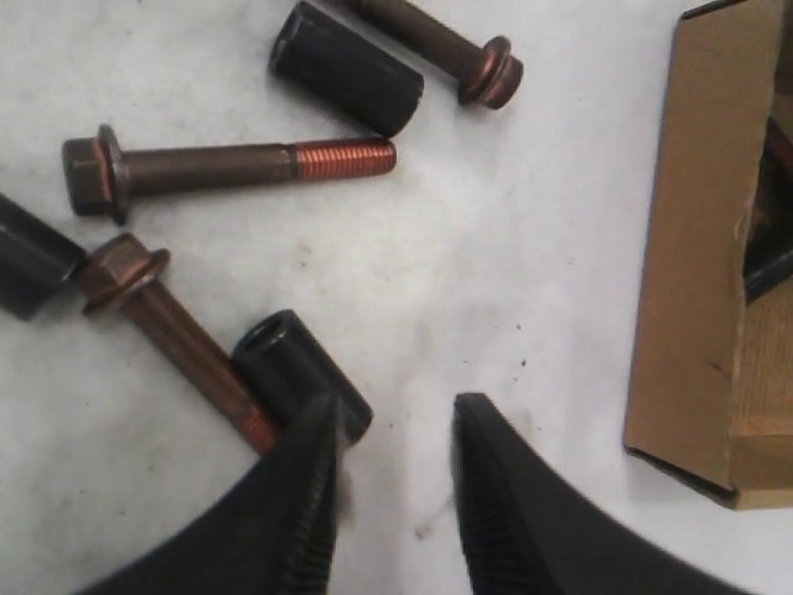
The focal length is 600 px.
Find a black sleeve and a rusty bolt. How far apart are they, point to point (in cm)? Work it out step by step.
Black sleeve: at (299, 373), depth ≈ 13.8 cm
Rusty bolt: at (175, 327), depth ≈ 13.0 cm
Difference across the image ≈ 2.8 cm
Depth difference = 13.8 - 13.0 = 0.8 cm
Distance = sqrt(difference across the image^2 + depth difference^2) = sqrt(2.8^2 + 0.8^2) = 2.9 cm
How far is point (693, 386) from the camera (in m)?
0.187
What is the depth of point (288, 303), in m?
0.153
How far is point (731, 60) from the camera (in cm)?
18.6
